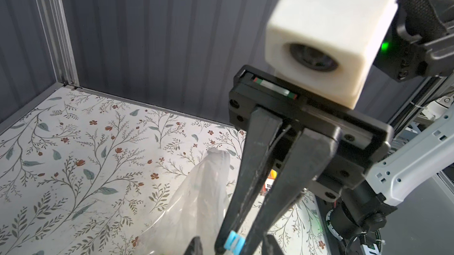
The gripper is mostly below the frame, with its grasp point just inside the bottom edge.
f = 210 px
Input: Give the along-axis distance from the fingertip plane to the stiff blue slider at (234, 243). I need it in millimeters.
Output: 13mm
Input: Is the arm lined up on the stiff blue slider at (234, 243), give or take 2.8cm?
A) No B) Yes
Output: B
